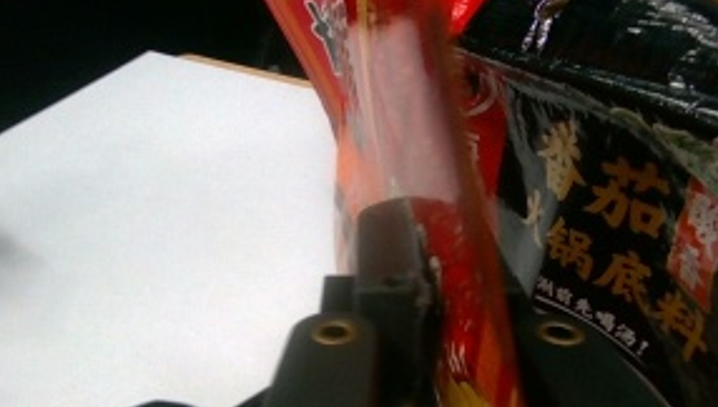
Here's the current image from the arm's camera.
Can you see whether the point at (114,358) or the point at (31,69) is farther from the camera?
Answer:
The point at (31,69)
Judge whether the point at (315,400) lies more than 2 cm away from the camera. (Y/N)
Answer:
Y
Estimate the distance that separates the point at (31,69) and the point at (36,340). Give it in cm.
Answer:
104.8 cm
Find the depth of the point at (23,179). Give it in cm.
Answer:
54.8 cm
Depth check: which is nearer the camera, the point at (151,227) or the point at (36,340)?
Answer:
The point at (36,340)
